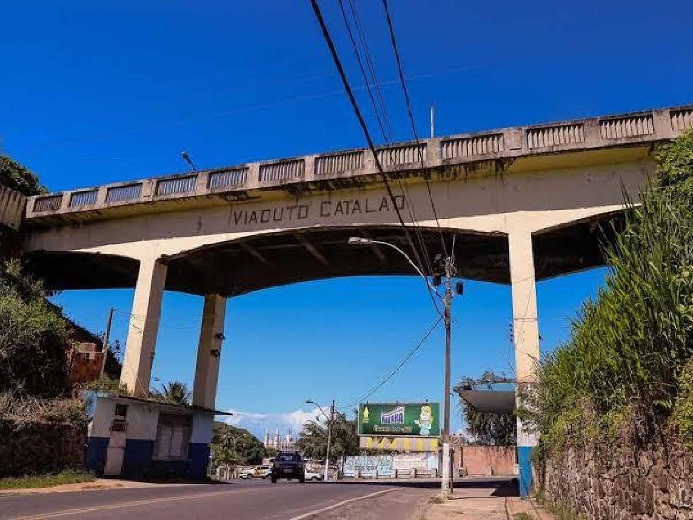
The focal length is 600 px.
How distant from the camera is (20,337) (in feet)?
66.3

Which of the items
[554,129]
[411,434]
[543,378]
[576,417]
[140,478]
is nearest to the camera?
[576,417]

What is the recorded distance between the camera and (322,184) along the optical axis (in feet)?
70.0

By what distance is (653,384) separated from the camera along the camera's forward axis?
661 cm

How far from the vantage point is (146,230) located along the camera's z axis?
956 inches

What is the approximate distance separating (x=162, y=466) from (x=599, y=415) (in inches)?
766

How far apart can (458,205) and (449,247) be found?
3767 mm

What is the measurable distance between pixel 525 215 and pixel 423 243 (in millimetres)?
3565

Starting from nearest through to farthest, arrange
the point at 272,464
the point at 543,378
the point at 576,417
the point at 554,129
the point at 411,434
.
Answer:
1. the point at 576,417
2. the point at 543,378
3. the point at 554,129
4. the point at 272,464
5. the point at 411,434

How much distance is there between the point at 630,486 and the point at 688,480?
1869mm

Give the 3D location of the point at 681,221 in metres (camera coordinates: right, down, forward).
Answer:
(4.02, -0.47, 7.28)

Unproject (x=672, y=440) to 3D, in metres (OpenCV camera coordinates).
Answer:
(3.29, 1.82, 6.11)

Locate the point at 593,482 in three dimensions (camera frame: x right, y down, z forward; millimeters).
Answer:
(3730, 3355, 9128)

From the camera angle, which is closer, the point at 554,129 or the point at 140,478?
the point at 554,129

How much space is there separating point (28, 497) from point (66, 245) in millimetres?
14595

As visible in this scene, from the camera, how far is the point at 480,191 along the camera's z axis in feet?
64.9

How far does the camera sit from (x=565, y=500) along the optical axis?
1147 cm

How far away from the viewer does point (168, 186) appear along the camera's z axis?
23700mm

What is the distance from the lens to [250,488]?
2075 centimetres

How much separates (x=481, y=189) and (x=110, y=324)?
26.3m

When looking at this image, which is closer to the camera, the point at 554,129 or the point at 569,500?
the point at 569,500

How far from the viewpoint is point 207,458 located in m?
27.1

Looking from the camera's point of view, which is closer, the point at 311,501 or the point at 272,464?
the point at 311,501
